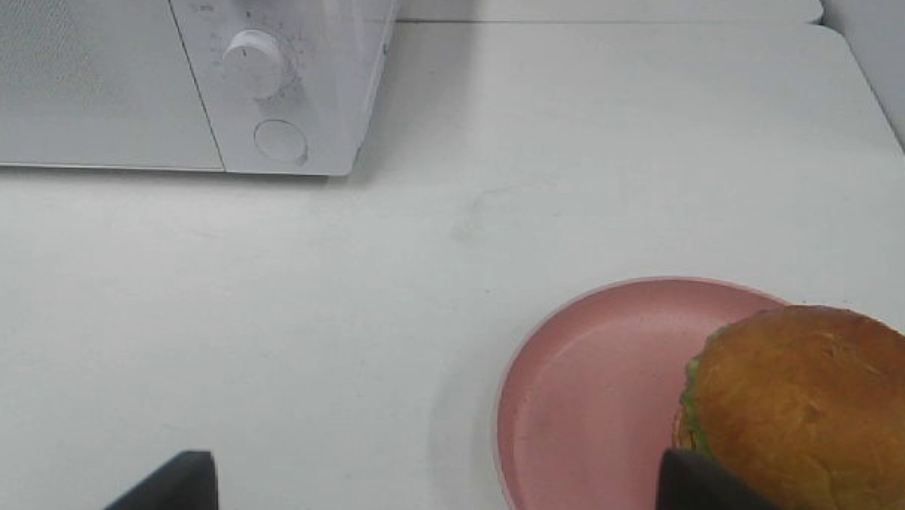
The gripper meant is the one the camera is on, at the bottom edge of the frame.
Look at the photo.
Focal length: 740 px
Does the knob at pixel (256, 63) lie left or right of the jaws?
left

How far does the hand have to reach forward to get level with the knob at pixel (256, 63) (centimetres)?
Estimated 37.2 cm.

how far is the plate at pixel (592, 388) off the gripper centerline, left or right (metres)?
It comes to 0.091 m to the right.

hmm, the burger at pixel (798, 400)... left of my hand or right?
Hmm, right.

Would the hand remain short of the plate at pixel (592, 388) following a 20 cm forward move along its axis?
yep

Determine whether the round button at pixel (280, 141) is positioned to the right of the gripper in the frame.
nope

